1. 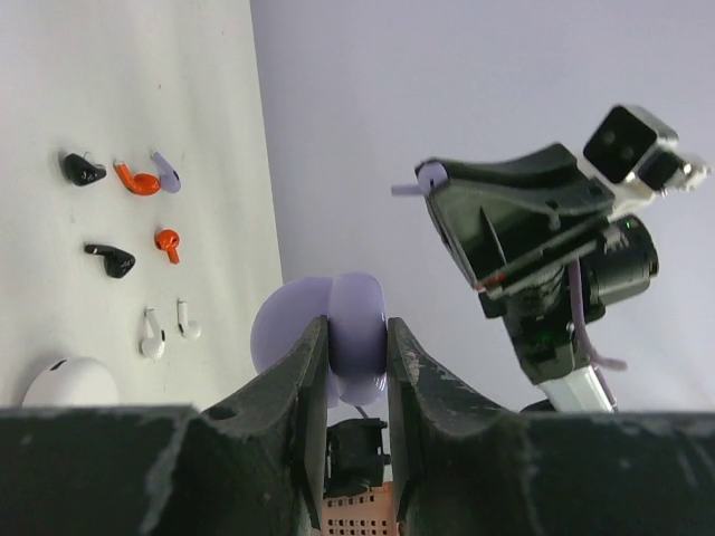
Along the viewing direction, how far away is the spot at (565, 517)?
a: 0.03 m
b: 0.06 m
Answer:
a: 0.03 m
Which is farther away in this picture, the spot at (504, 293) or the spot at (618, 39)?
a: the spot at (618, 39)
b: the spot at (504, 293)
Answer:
a: the spot at (618, 39)
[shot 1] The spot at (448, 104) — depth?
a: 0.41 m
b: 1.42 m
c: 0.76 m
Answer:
c: 0.76 m
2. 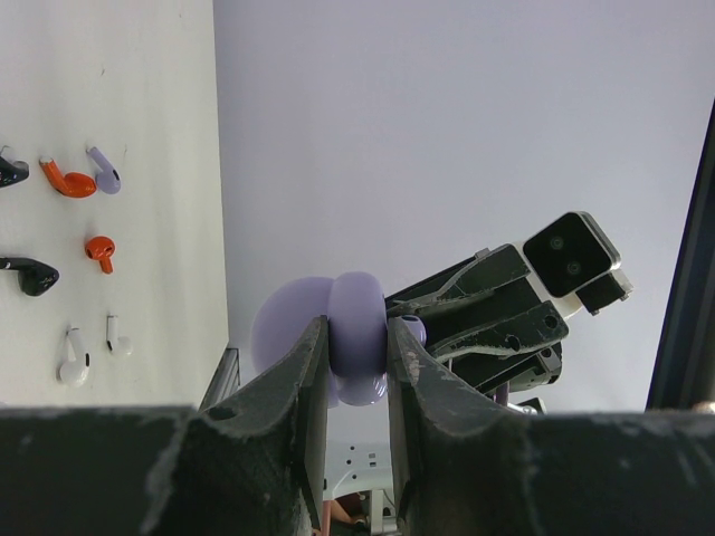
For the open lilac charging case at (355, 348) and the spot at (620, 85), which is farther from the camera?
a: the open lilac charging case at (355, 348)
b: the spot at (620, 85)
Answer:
b: the spot at (620, 85)
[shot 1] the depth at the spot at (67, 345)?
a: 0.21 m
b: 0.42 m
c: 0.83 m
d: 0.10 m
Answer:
a: 0.21 m
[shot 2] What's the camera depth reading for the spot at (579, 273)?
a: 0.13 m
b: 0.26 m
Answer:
b: 0.26 m
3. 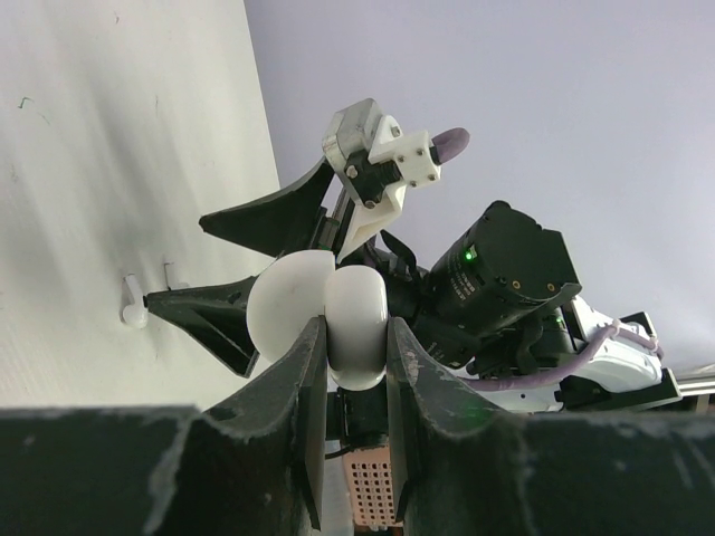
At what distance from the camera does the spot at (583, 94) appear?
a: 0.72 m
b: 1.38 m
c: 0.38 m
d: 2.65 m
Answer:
a: 0.72 m
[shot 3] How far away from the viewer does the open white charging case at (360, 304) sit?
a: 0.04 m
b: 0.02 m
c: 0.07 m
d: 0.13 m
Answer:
d: 0.13 m
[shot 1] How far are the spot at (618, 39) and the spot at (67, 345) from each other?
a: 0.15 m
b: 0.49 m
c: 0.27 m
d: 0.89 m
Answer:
d: 0.89 m
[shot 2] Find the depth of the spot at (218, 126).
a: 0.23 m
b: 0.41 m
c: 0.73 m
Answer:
c: 0.73 m
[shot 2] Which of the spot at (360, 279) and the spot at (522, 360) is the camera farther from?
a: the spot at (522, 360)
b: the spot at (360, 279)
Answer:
a: the spot at (522, 360)
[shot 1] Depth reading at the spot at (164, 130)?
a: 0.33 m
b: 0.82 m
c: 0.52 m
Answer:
a: 0.33 m
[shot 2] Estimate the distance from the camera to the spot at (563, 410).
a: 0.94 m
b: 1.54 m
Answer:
a: 0.94 m
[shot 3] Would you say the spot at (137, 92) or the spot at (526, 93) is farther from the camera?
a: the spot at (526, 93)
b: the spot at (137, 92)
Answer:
a: the spot at (526, 93)
